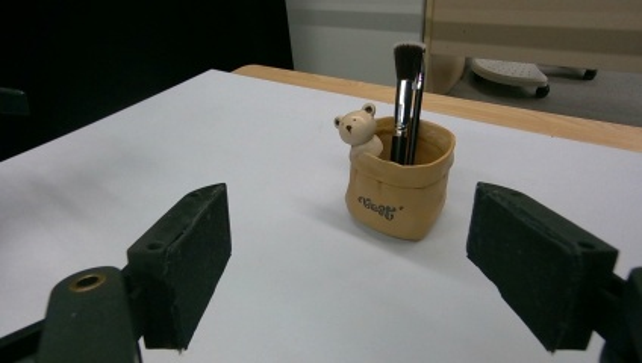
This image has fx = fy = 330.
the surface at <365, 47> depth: 155.8 centimetres
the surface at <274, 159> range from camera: 38.7 centimetres
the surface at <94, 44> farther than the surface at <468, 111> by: 55.2 centimetres
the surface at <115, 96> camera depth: 110.4 centimetres
